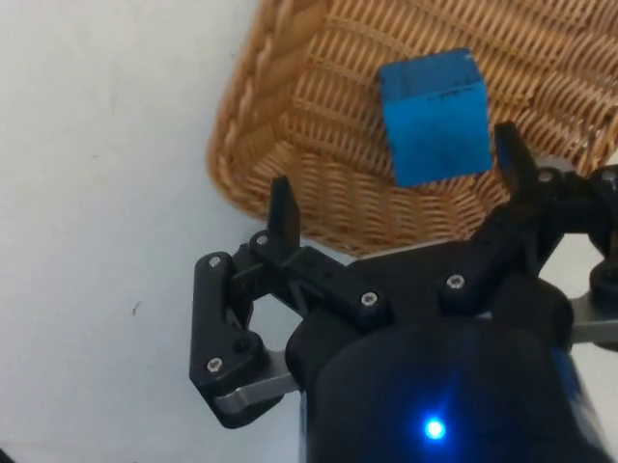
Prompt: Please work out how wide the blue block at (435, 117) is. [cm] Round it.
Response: 5 cm

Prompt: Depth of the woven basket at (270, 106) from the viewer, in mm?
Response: 327 mm

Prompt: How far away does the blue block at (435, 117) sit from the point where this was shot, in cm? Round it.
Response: 29 cm

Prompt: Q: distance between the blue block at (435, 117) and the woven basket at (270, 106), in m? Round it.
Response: 0.09 m

